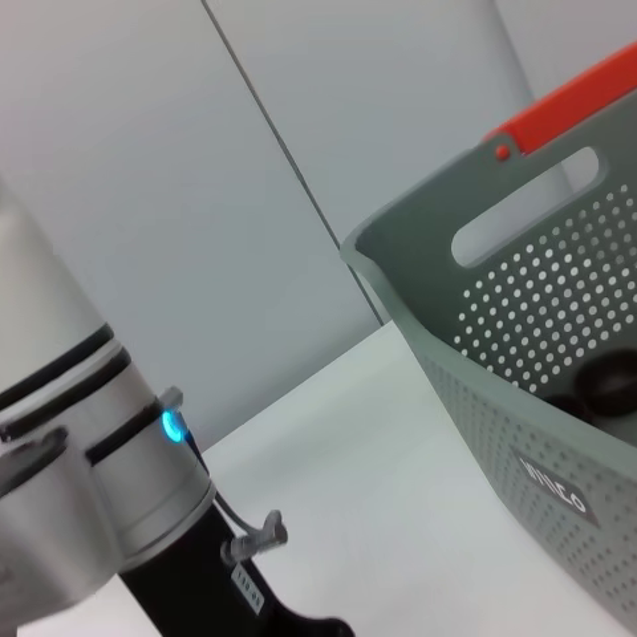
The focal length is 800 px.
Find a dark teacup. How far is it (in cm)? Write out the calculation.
Location: (617, 382)
Edges: (604, 353), (624, 414)
Apparent span = √((624 − 604)² + (414 − 353)²) = 64 px
Actual span ≈ 4.2 cm
Distance from the camera = focal length × actual span ÷ apparent span = 800 × 4.2 ÷ 64 = 52.5 cm
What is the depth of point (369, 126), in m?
0.75
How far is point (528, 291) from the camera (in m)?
0.51
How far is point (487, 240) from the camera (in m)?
0.82
